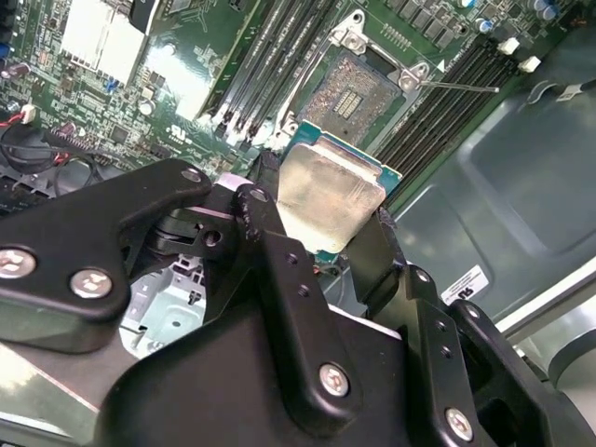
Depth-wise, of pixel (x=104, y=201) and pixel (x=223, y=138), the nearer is pixel (x=104, y=201).
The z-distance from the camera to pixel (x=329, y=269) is 34.6 cm.
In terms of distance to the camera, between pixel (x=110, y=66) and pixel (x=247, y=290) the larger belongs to pixel (x=110, y=66).
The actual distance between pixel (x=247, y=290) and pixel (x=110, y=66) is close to 22.5 cm.
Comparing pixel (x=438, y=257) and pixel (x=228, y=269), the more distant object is pixel (x=438, y=257).
